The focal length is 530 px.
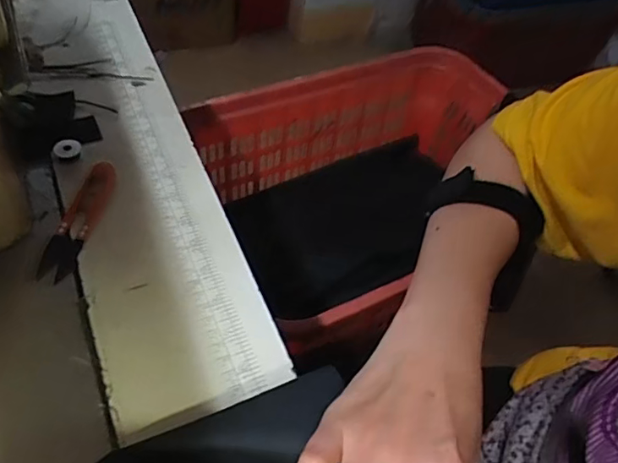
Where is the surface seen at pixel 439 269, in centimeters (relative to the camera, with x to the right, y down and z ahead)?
(8.0, 2.4, 33.4)

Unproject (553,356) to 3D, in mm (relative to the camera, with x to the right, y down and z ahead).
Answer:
(229, 118, 515)

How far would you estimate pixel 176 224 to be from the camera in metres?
0.39

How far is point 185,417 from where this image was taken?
297mm

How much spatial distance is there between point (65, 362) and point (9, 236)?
10.5 centimetres

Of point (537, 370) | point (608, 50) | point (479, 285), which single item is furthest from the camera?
point (608, 50)

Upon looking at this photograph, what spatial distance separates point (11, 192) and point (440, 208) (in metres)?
0.29

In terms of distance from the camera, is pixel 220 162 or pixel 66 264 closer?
pixel 66 264

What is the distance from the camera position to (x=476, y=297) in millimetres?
321

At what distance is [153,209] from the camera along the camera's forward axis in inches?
15.59

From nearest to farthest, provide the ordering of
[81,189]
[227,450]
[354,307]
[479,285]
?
1. [227,450]
2. [479,285]
3. [81,189]
4. [354,307]

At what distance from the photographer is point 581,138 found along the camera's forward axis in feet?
1.09

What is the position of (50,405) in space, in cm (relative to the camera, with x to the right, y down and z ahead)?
(-14.7, 9.9, 29.6)

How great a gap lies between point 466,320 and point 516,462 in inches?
8.31

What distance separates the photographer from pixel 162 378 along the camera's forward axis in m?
0.31

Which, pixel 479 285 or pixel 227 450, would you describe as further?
pixel 479 285

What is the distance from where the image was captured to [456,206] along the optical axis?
0.36 meters

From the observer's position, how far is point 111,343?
32.3 centimetres

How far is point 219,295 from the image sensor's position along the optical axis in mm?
357

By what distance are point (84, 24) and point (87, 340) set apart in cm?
34.8

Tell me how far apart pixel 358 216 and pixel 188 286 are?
1.675 ft

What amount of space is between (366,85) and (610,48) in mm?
1036

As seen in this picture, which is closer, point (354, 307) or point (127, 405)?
point (127, 405)
